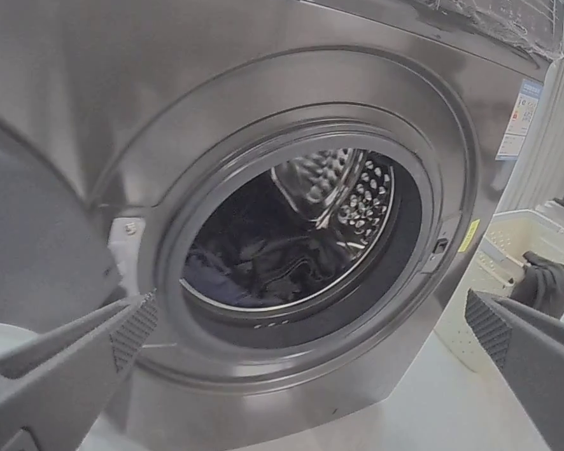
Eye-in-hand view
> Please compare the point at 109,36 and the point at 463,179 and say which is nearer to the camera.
The point at 109,36.
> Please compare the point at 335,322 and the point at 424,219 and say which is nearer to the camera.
The point at 424,219.
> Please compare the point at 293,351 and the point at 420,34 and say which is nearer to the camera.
The point at 420,34.
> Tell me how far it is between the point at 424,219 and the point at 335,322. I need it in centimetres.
19.1cm.
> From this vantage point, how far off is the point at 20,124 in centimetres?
18.0cm.
